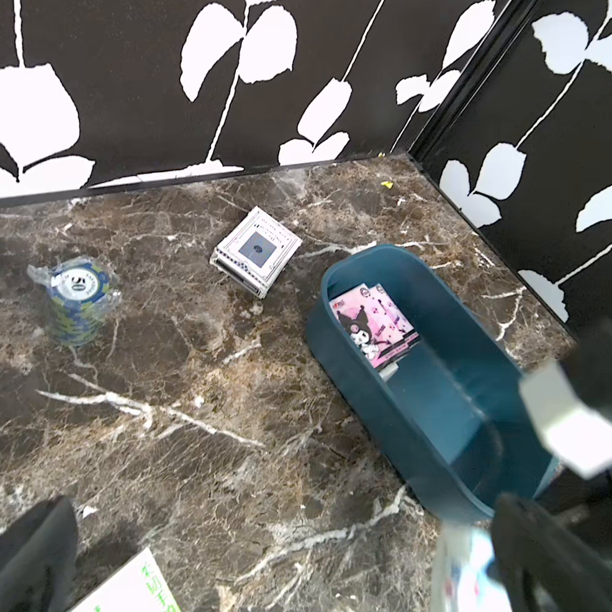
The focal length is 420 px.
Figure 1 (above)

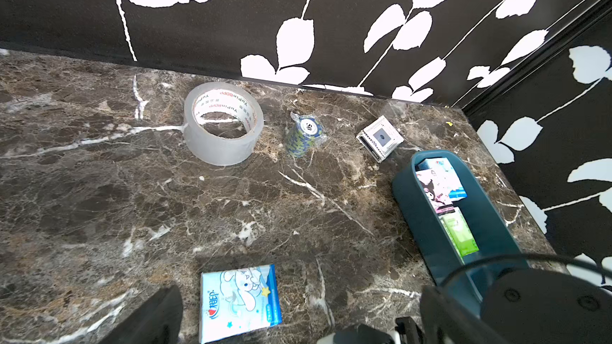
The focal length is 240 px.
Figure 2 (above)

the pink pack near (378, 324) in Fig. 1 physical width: 7.4 cm.
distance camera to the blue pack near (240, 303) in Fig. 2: 22.6 cm.
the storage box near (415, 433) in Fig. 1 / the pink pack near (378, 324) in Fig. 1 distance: 9.5 cm.
